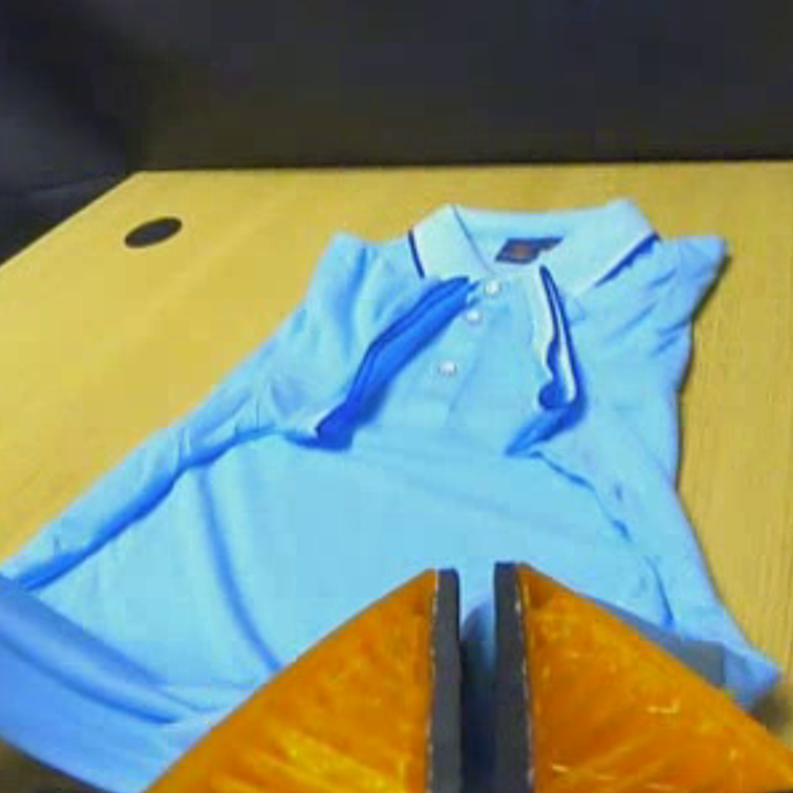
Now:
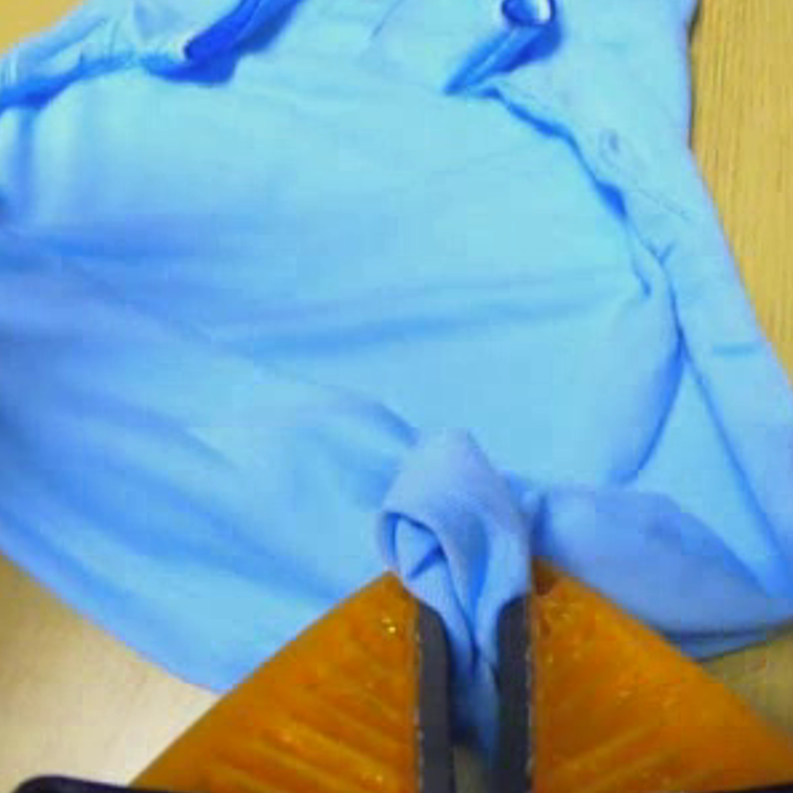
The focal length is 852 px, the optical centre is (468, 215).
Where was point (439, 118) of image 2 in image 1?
[502, 474]
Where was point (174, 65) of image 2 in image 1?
[308, 437]
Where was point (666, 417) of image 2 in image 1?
hidden
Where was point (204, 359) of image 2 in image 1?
hidden
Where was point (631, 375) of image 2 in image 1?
hidden
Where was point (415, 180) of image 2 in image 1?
[487, 522]
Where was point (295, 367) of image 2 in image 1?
hidden
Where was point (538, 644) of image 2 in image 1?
on the gripper
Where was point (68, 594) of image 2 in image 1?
out of view
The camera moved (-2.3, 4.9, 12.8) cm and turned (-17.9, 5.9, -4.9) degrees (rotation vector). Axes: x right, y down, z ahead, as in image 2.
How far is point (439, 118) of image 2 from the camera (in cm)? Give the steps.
Match in image 1: (502, 474)
Lens distortion: too large to triangulate
Estimated depth ~ 28.0 cm
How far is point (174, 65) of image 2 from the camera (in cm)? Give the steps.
Match in image 1: (308, 437)
Lens distortion: too large to triangulate
Estimated depth ~ 30.2 cm
